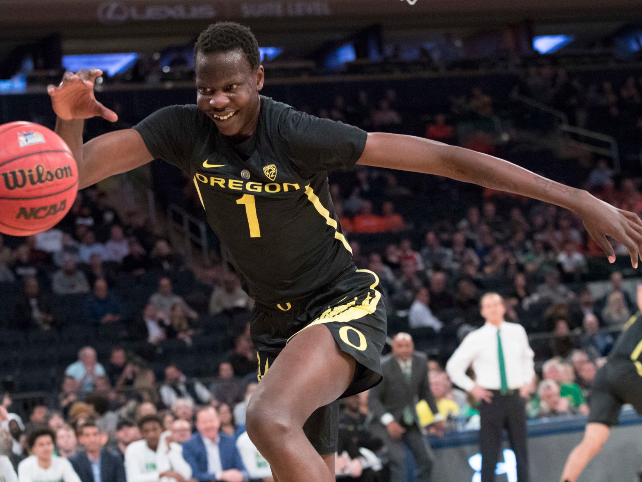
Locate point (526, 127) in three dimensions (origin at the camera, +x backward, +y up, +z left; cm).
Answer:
(-1861, 241, -435)

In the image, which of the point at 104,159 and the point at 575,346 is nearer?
the point at 104,159

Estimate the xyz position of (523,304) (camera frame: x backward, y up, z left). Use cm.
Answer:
(-1259, -91, -291)

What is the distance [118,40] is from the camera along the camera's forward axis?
19.8m

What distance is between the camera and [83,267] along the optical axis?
1237cm

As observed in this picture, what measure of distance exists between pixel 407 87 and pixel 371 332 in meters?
15.8

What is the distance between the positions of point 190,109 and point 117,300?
8.36 metres

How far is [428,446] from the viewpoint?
8.22m

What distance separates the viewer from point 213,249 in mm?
14690

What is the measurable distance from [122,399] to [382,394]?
282 centimetres

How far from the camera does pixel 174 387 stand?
957 centimetres

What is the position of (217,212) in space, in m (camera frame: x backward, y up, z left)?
(-3.80, 0.12, 0.45)

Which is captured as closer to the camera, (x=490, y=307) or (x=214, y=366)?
(x=490, y=307)

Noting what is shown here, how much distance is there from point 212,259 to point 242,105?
1021cm

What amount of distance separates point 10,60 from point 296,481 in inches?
675

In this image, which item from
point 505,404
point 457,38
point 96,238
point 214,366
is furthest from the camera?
point 457,38

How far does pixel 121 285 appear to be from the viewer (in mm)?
12300

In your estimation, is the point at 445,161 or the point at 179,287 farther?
the point at 179,287

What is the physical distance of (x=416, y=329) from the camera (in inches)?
457

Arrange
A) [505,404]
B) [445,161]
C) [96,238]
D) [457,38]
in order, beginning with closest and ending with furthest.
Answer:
[445,161] → [505,404] → [96,238] → [457,38]

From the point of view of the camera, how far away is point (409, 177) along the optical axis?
16748mm

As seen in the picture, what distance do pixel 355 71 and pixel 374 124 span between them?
1776 millimetres

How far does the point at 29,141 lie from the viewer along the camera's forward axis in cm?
346
